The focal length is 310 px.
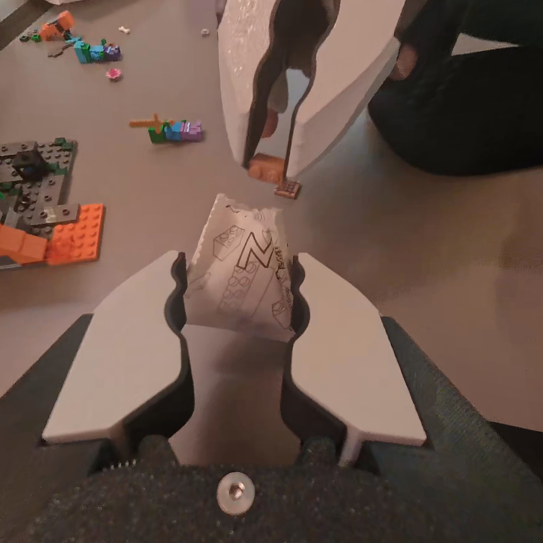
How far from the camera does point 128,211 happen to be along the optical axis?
0.222 meters

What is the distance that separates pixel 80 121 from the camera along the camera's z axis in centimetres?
27.4

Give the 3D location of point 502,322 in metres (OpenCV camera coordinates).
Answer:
(0.126, 0.029, 0.187)

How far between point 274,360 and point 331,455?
11.4 cm

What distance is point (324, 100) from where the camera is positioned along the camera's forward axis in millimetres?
116

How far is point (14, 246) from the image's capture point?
17.8cm

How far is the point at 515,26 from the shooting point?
0.215m

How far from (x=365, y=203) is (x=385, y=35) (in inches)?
4.96

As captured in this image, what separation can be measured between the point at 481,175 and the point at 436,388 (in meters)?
0.228

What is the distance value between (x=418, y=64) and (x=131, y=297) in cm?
14.3

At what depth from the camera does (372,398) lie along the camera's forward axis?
0.070m

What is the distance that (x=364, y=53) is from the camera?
0.371ft

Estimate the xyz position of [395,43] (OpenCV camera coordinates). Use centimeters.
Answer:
(4.1, -7.7, 11.2)

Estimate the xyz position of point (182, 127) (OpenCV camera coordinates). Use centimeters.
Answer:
(-7.6, -12.0, 25.7)

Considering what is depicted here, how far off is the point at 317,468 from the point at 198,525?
0.067ft

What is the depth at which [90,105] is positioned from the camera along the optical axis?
28.7 cm

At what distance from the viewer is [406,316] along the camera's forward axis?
0.187 m

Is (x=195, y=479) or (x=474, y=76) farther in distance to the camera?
(x=474, y=76)

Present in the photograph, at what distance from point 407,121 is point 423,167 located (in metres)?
0.038

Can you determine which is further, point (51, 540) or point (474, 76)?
point (474, 76)
